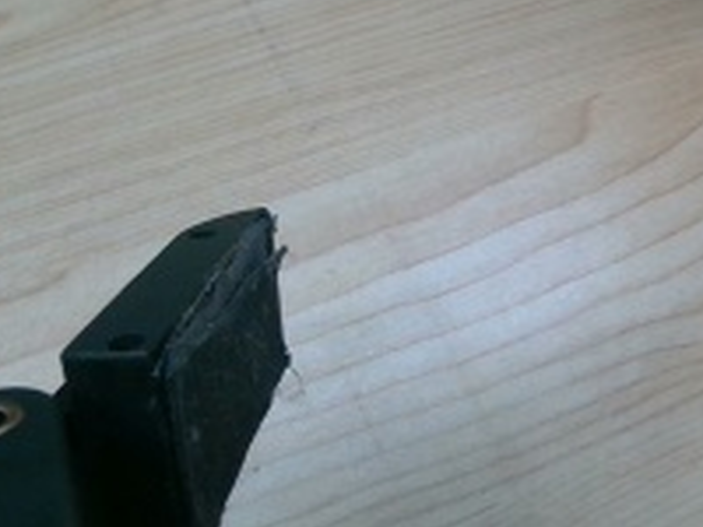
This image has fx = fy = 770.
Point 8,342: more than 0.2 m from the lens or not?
No.
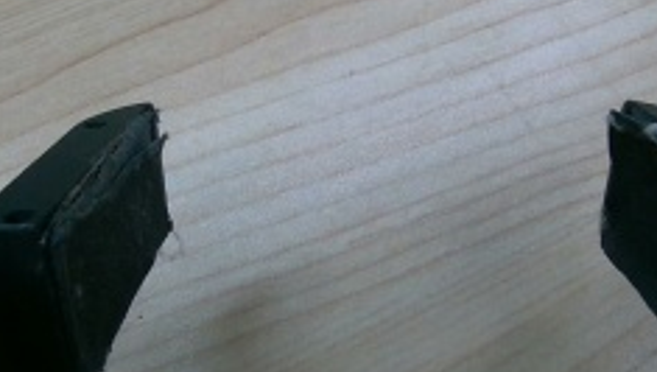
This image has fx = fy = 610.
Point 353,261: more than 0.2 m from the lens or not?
No.
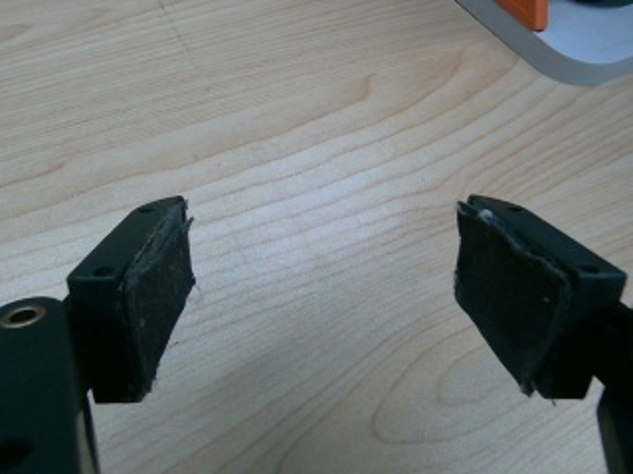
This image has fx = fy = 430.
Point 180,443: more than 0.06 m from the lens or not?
Yes.
